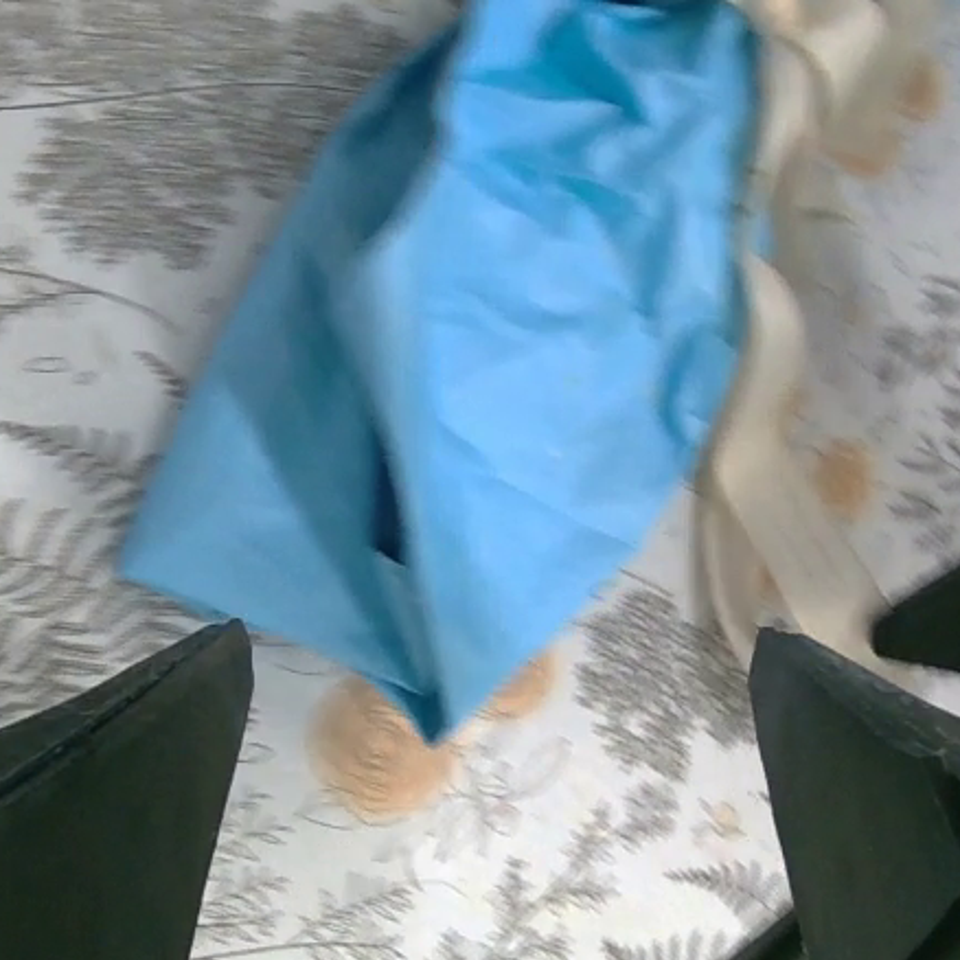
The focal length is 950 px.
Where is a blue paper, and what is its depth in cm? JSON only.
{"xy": [450, 415], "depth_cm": 21.1}
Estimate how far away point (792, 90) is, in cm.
23.7
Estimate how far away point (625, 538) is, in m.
0.237
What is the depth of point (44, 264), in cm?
23.3
